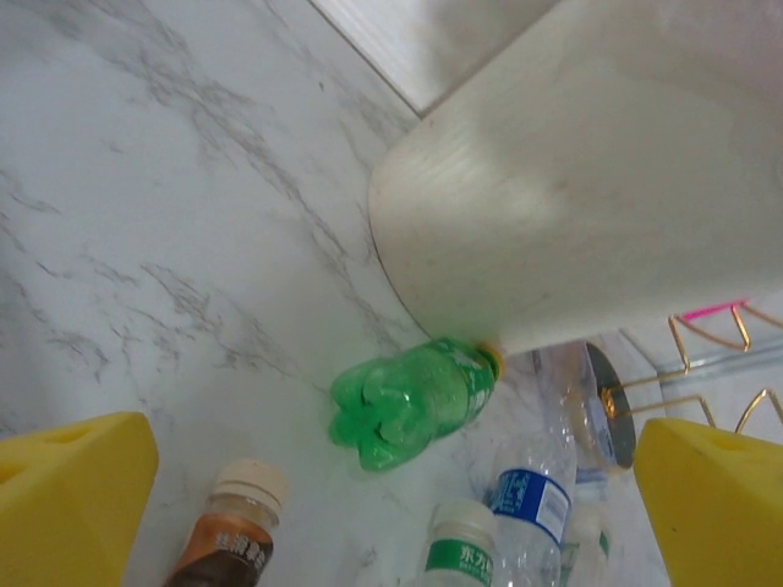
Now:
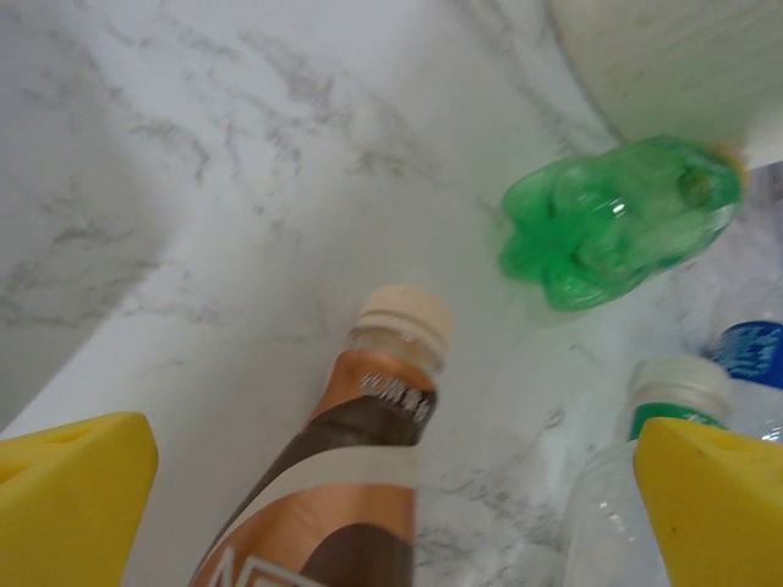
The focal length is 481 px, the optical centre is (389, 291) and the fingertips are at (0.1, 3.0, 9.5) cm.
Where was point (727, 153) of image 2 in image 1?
[490, 347]
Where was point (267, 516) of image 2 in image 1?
out of view
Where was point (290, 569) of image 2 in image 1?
out of view
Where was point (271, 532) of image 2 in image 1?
out of view
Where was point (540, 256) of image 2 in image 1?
[356, 430]
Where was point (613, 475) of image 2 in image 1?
out of view
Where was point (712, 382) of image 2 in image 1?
[483, 520]
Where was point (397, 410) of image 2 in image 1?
[242, 559]
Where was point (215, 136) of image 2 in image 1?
[114, 344]
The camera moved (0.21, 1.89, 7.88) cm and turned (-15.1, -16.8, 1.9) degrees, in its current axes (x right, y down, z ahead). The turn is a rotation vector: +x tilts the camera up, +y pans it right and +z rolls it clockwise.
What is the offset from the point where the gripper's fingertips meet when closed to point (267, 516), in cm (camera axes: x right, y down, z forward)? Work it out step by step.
In image 1: out of view, so can't triangulate
Estimated depth ≈ 11.2 cm
Right of the camera = (x - centre x) × depth / focal length = (267 - 389) × 11.2 / 481 = -2.8 cm
Down from the camera = (y - centre y) × depth / focal length = (516 - 291) × 11.2 / 481 = 5.2 cm
Offset = (right, down, depth) - fingertips = (-2.8, 5.2, 11.2) - (0.1, 3.0, 9.5) = (-2.9, 2.2, 1.7) cm
If I closed now, would that point be between the fingertips? no
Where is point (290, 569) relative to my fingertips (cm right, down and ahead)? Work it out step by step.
In image 1: out of view, so can't triangulate
Estimated depth ≈ 10.2 cm
Right of the camera = (x - centre x) × depth / focal length = (290 - 389) × 10.2 / 481 = -2.1 cm
Down from the camera = (y - centre y) × depth / focal length = (569 - 291) × 10.2 / 481 = 5.9 cm
Offset = (right, down, depth) - fingertips = (-2.1, 5.9, 10.2) - (0.1, 3.0, 9.5) = (-2.2, 2.9, 0.7) cm
If I closed now, would that point be between the fingertips? no
